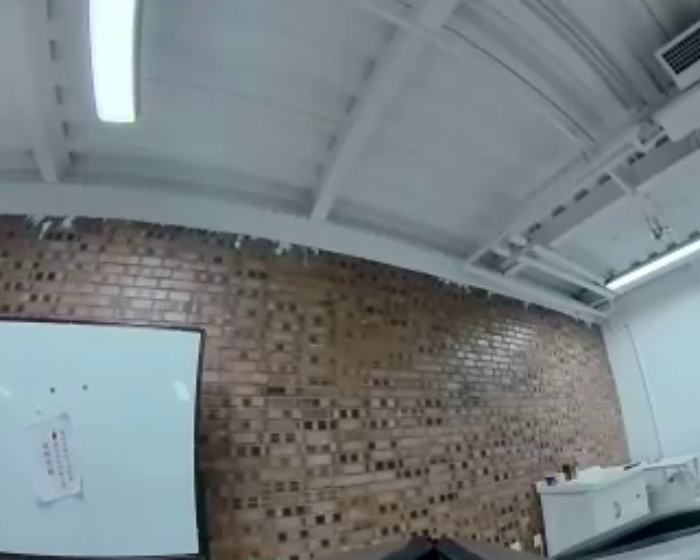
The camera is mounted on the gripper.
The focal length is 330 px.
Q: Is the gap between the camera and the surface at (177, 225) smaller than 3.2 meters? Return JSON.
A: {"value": true}
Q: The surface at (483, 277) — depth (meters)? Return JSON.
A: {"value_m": 2.70}
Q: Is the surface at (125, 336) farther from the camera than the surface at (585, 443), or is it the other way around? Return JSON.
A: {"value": "surface at (585, 443)"}
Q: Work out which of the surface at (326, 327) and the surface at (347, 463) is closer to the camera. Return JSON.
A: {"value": "surface at (347, 463)"}
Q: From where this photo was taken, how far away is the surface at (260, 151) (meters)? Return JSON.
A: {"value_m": 2.15}
